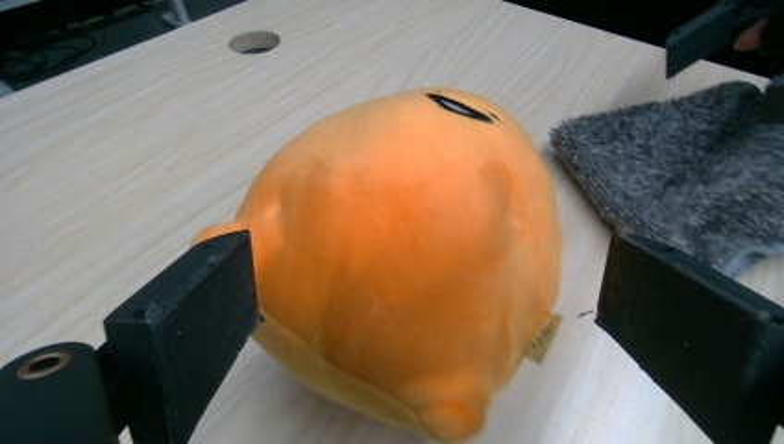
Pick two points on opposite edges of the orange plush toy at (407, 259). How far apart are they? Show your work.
True span: about 11.7 cm
Edge pixels: (295, 377), (525, 136)
Span in pixels = sqrt((525 - 295)^2 + (377 - 136)^2) = 333 px
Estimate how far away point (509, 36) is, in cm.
41.3
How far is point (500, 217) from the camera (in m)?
0.127
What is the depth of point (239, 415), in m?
0.177
